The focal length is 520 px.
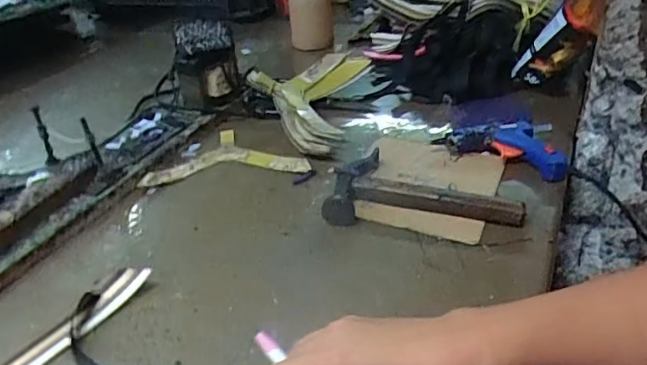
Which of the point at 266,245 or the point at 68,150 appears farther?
the point at 68,150

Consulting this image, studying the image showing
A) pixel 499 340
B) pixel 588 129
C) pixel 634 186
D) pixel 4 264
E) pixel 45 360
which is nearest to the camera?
pixel 499 340

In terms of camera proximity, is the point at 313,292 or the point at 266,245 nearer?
the point at 313,292

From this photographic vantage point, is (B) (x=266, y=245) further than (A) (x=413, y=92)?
No

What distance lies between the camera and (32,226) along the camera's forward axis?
519 mm

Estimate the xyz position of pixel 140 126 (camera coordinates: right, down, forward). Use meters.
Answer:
(-0.248, -0.076, 0.695)

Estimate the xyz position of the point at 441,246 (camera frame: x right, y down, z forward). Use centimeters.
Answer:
(11.1, 6.0, 49.0)

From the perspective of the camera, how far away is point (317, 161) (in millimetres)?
621

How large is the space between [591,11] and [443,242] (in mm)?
459

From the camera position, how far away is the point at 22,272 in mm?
488

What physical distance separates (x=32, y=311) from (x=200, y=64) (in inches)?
14.95

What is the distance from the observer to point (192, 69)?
0.701 meters

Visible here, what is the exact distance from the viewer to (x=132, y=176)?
605 mm

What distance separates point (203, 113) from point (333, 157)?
0.701ft

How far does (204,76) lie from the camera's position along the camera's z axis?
0.710 metres

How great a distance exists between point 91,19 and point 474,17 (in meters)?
1.044

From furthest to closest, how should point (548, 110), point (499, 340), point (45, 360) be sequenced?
point (548, 110)
point (45, 360)
point (499, 340)

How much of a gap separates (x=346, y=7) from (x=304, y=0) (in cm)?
23.1

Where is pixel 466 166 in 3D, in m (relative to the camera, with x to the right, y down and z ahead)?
(0.166, -0.019, 0.602)

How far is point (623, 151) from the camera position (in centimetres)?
55.7

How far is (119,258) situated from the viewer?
506mm

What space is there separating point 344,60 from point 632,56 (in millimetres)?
402

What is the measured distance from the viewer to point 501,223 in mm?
506
